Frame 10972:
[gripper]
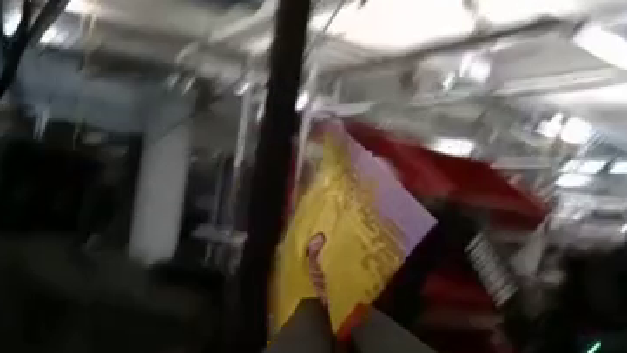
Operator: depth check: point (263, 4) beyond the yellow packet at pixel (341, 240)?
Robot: yes
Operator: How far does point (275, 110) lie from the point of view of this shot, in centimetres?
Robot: ~65 cm
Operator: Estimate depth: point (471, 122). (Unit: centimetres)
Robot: ~445 cm
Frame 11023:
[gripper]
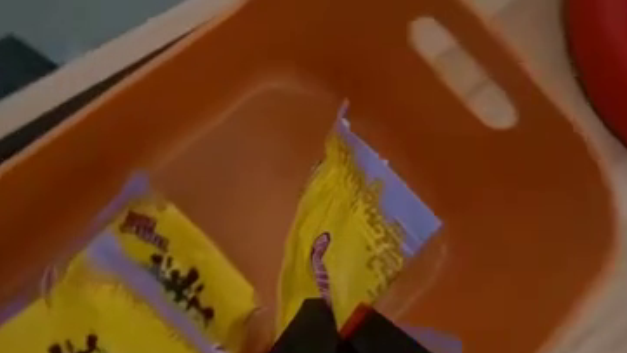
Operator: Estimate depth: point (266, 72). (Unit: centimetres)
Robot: ~23 cm
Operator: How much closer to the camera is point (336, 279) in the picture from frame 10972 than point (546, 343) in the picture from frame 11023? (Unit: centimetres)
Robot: 5 cm
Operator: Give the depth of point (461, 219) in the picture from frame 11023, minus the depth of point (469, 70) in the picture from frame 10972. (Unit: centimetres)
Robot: -414 cm
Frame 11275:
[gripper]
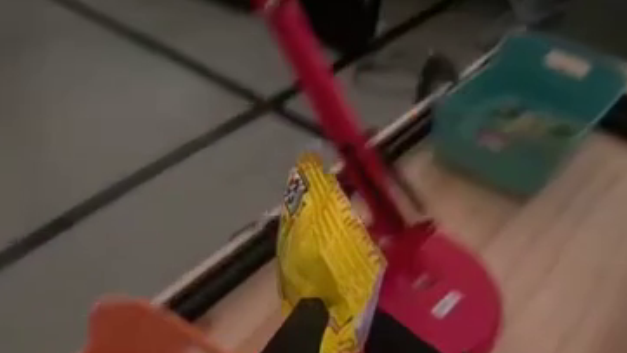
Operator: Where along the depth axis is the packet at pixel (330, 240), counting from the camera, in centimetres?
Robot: ~10 cm
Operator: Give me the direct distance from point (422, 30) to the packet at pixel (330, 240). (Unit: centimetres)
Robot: ~280 cm
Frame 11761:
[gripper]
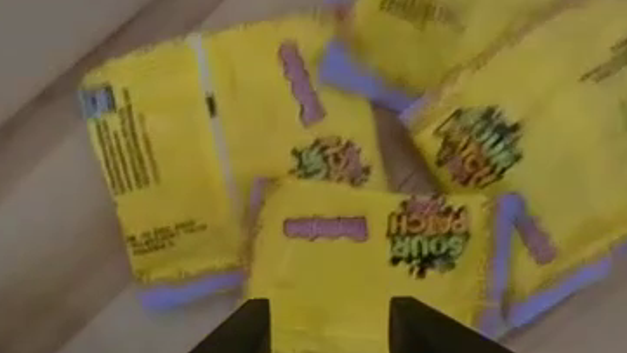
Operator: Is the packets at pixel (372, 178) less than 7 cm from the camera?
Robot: no
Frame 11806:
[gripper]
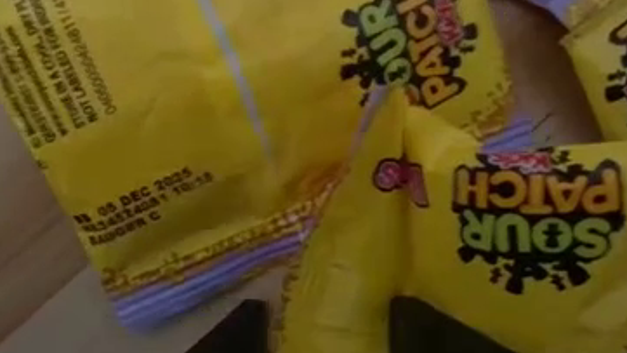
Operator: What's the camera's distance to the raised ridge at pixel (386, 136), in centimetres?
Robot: ~9 cm
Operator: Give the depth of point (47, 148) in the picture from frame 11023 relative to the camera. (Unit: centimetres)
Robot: ~16 cm
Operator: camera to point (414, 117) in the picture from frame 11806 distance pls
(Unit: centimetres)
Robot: ~9 cm
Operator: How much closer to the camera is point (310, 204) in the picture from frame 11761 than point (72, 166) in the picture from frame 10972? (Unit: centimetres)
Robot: 8 cm
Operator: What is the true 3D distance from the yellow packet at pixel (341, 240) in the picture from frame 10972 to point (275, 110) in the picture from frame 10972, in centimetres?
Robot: ~56 cm
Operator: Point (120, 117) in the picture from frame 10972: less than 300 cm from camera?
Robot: no
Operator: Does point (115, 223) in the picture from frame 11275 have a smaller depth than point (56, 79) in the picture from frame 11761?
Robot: no
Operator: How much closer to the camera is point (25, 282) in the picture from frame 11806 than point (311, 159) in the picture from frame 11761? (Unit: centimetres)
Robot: 6 cm
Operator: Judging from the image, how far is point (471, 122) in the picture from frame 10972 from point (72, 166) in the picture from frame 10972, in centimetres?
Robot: ~442 cm
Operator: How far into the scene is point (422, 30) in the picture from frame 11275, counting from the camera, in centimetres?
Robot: ~277 cm
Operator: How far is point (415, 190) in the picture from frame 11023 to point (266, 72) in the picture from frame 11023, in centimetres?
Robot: ~8 cm
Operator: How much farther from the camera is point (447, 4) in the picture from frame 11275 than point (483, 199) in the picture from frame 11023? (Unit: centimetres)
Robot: 280 cm
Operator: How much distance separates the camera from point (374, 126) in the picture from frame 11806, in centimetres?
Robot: ~9 cm
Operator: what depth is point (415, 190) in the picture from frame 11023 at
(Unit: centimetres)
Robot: ~24 cm
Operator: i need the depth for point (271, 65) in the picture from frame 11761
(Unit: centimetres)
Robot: ~17 cm
